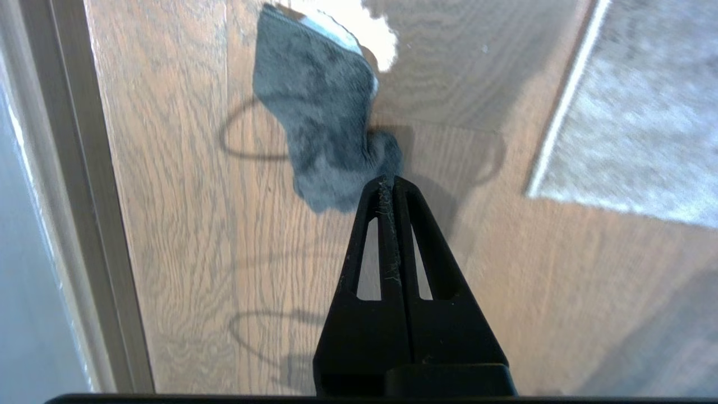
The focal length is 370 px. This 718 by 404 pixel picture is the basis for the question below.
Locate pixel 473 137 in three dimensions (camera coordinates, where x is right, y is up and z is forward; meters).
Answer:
(0.101, 0.064, 0.326)

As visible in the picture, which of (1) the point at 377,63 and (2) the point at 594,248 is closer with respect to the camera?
(1) the point at 377,63

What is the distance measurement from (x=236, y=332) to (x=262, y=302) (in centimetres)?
6.7

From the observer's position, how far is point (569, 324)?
42.4 centimetres

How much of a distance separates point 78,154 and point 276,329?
0.282 metres

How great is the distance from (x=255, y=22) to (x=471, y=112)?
193mm

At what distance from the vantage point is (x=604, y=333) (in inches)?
16.80

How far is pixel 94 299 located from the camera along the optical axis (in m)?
0.370

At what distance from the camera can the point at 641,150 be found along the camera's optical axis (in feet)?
1.026

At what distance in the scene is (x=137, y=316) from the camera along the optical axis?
45.1 cm

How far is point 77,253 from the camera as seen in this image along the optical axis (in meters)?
0.339

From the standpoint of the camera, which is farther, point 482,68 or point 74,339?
point 74,339

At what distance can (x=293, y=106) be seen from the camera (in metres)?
0.271

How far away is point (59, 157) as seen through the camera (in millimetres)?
297

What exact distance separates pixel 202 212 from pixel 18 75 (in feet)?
0.577

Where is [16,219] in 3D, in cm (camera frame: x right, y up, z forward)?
(-26.9, -0.8, 28.5)

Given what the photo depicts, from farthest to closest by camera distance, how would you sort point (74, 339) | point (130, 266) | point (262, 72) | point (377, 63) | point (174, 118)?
point (130, 266)
point (74, 339)
point (174, 118)
point (377, 63)
point (262, 72)

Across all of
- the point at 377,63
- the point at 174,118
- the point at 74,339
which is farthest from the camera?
the point at 74,339

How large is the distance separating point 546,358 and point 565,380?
4.9 centimetres

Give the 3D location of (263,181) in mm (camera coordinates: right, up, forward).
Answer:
(-95, 27, 360)

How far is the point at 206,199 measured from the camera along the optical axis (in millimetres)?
373

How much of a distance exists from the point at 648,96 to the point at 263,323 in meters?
0.452

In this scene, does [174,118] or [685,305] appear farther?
[685,305]
